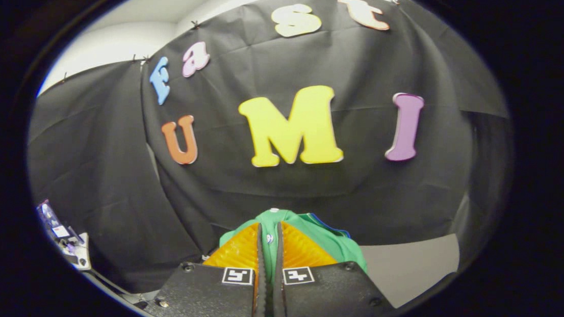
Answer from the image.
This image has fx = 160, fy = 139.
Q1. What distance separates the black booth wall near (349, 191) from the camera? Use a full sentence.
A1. The camera sees the black booth wall near (349, 191) at a depth of 598 millimetres.

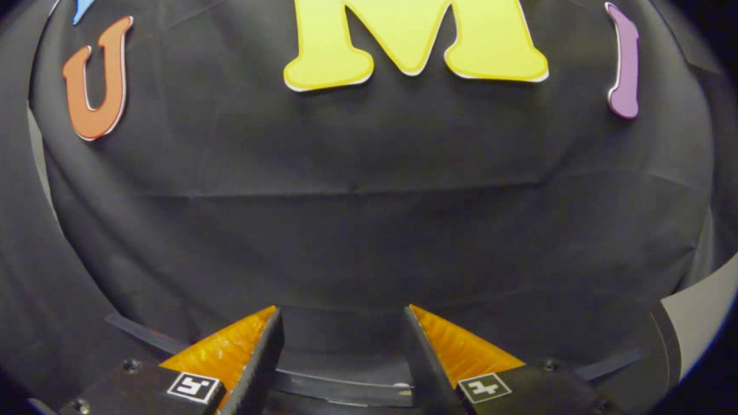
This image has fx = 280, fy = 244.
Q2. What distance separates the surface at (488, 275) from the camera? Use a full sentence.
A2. The camera sees the surface at (488, 275) at a depth of 444 millimetres.

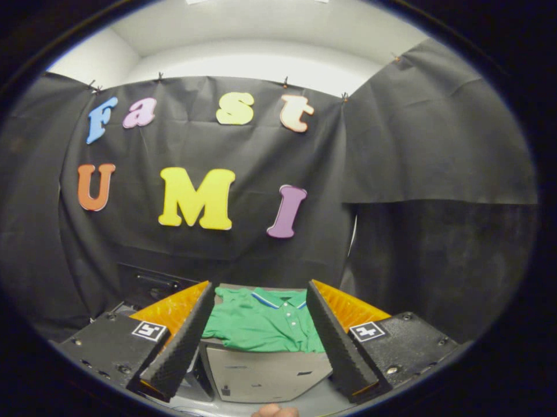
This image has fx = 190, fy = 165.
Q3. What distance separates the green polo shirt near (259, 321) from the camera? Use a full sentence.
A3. The camera sees the green polo shirt near (259, 321) at a depth of 347 millimetres.

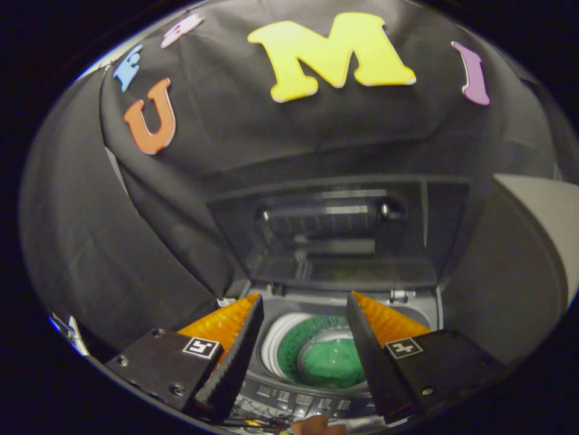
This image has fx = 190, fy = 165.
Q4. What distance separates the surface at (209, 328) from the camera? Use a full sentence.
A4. The camera sees the surface at (209, 328) at a depth of 89 millimetres.

